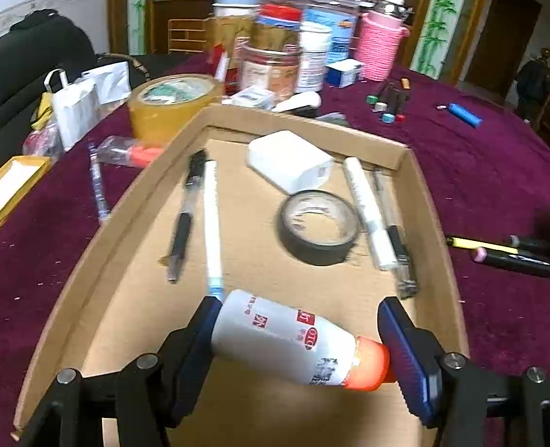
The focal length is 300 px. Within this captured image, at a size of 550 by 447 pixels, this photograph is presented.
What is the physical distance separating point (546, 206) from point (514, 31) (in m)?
5.230

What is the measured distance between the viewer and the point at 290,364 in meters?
0.094

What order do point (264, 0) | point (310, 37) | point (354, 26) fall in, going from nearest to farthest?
point (264, 0) < point (310, 37) < point (354, 26)

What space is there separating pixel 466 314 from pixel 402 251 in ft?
0.246

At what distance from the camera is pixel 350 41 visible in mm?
469

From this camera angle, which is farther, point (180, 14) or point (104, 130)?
point (180, 14)

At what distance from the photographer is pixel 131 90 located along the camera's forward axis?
3.111ft

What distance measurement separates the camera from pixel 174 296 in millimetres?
176

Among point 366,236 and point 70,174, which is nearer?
point 366,236

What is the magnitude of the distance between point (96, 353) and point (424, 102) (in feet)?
2.026

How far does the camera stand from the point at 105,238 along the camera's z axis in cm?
15.9

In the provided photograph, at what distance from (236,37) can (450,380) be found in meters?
0.424

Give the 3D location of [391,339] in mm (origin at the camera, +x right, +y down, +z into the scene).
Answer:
(42, 42, 96)

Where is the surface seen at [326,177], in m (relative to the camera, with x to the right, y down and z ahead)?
(0.045, -0.041, 0.261)

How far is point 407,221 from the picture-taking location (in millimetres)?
230

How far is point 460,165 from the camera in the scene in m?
0.343

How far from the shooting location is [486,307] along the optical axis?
192 millimetres

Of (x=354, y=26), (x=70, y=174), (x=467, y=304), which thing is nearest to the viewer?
(x=467, y=304)

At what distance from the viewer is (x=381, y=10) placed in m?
0.427

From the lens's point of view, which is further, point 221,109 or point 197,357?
point 221,109

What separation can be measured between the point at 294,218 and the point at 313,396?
0.423 ft

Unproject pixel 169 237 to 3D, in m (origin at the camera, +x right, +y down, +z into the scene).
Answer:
(-0.076, 0.010, 0.205)

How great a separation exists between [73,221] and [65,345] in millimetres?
126
